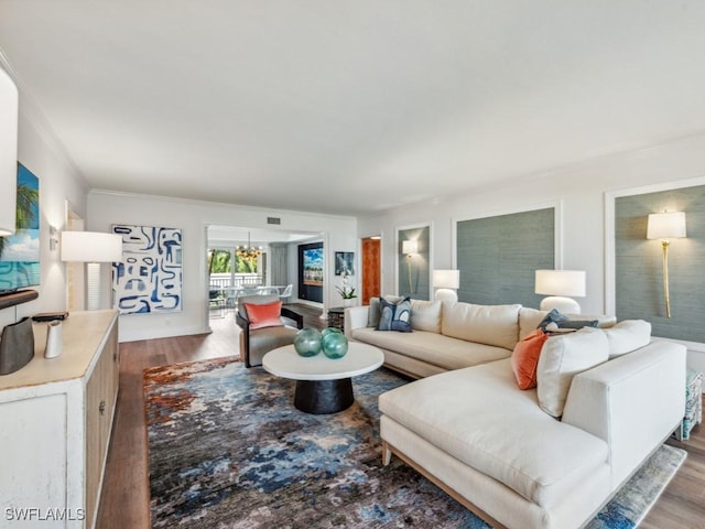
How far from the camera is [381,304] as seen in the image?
161 inches

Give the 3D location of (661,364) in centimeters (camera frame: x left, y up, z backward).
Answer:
(-187, -60, -197)

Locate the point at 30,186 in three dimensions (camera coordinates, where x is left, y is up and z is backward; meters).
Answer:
(2.25, 0.54, -2.28)

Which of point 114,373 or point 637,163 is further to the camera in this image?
point 637,163

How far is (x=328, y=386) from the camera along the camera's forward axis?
2.71 metres

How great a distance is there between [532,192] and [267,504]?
4.67 meters

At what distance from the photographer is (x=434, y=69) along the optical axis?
6.69ft

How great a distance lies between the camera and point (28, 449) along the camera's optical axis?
1175 mm

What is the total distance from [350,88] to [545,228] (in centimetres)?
345

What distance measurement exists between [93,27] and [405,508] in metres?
2.93

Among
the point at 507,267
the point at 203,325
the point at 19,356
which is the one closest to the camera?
the point at 19,356

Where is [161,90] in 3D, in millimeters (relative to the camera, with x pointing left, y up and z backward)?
(1329, 1207, -2270)

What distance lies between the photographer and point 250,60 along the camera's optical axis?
1.95 meters

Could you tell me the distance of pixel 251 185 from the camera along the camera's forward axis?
4871 mm

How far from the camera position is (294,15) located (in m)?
1.61

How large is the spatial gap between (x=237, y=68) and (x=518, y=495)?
2.65 meters

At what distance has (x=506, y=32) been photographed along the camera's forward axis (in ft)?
5.66

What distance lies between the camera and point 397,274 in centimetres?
690

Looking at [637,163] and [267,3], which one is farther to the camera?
[637,163]

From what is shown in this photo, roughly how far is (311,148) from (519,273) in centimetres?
338

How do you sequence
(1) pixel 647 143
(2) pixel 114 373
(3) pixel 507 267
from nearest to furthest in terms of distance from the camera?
1. (2) pixel 114 373
2. (1) pixel 647 143
3. (3) pixel 507 267

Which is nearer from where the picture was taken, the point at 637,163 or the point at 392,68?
the point at 392,68

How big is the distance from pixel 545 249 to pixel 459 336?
6.38 ft
